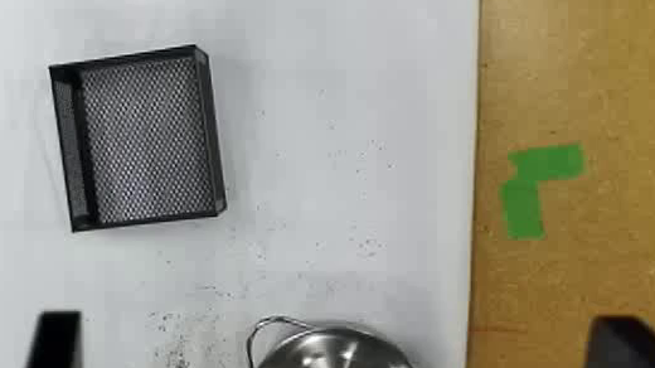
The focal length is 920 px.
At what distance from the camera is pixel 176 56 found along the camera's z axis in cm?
60.9

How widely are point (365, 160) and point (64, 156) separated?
205 millimetres

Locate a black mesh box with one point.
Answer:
[142,136]

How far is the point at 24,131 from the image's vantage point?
2.101ft

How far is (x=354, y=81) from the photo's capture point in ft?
2.110

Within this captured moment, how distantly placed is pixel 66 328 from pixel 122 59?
484mm

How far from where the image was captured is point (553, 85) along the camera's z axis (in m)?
0.646

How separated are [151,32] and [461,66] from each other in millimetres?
211

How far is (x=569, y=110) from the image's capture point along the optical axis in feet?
2.123

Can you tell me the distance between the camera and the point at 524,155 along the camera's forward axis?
64.9 cm

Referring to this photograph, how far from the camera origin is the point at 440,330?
65.2 cm

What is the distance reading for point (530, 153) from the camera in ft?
2.128

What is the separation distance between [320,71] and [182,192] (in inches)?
4.93

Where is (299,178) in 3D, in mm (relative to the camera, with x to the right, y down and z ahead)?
(-21, -4, 646)

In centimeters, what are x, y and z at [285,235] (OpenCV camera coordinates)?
(-3.0, 3.6, 64.8)
